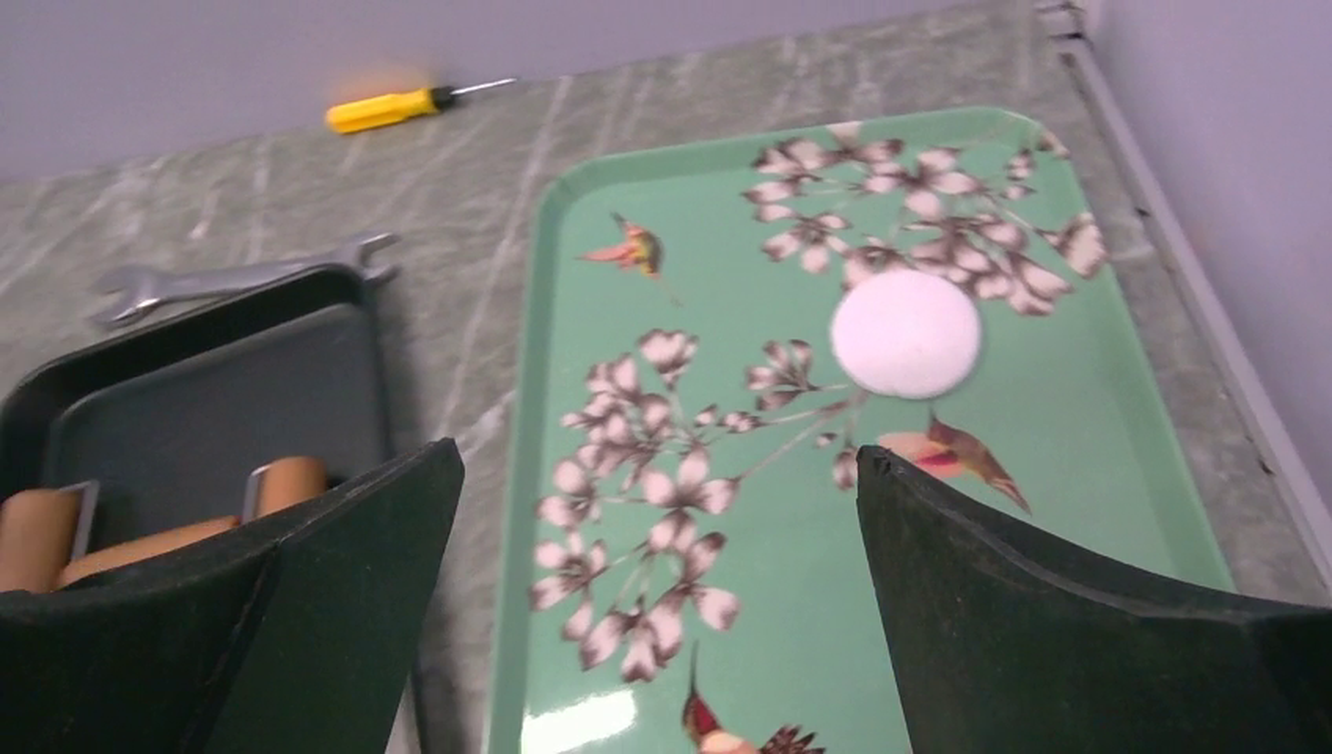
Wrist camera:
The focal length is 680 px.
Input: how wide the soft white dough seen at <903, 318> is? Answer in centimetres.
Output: 7.4 centimetres.
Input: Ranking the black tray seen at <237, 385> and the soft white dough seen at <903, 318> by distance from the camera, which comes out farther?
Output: The black tray.
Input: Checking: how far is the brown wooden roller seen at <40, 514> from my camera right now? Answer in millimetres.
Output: 366 millimetres.
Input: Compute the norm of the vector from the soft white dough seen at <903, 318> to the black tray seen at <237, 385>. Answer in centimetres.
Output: 39.6 centimetres.
